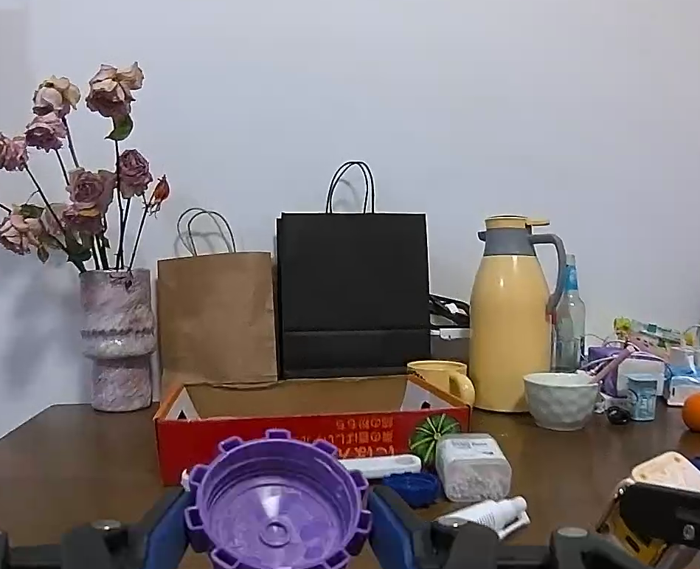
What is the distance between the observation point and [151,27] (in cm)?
96.8

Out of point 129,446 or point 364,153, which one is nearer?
point 129,446

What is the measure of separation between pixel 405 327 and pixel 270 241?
291mm

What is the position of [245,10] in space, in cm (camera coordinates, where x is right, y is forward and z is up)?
(-19.2, 100.2, 55.9)

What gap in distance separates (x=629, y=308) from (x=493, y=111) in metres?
0.524

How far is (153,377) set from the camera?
92.8 centimetres

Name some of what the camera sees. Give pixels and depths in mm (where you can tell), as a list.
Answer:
- blue cap [409, 485]
- worktop [49, 463]: 561 mm
- purple toothed cap [278, 522]: 142 mm
- small white tube [484, 512]
- vase [117, 348]: 831 mm

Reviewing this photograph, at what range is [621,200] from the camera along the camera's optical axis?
1.144 meters

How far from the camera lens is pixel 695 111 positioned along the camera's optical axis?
3.963 feet

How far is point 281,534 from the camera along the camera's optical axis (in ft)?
0.455

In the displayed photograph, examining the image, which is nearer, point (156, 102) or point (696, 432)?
point (696, 432)

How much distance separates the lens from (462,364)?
0.858m

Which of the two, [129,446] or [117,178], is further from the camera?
[117,178]

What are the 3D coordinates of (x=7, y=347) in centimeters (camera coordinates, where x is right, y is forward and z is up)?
(-65.6, 90.8, -10.4)

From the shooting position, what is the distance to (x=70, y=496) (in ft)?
1.507

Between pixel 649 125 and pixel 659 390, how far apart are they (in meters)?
0.703

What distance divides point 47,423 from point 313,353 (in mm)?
449

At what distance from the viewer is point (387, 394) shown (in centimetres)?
77.5
